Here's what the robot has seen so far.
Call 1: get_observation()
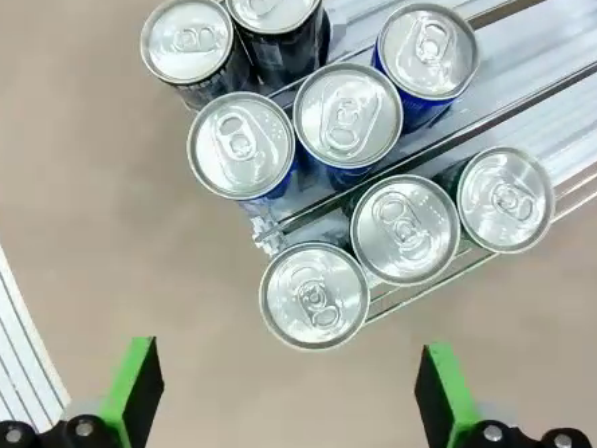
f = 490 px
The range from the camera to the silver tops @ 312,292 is 8.8 inches.
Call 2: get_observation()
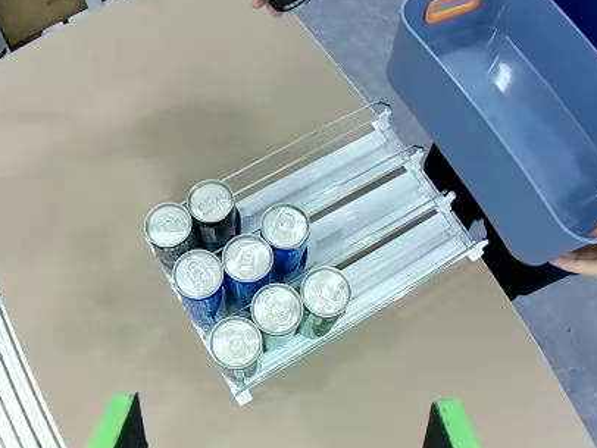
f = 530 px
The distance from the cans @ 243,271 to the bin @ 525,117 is 13.6 inches.
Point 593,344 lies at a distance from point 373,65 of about 51.2 inches.
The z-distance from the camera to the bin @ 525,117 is 21.1 inches.
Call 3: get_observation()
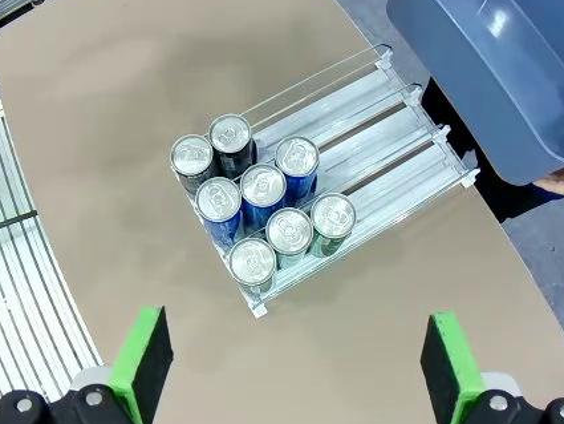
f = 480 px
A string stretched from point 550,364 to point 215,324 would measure 19.6 inches.
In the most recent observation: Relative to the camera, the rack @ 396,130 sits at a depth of 27.6 inches.
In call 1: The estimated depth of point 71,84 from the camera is 14.8 inches.
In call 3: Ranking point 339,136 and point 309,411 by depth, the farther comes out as point 339,136.
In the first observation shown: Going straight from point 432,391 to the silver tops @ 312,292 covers 4.1 inches.
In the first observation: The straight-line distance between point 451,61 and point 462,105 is 5.5 inches.
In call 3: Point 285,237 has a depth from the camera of 20.3 inches.
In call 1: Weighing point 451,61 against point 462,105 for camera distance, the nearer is point 451,61.
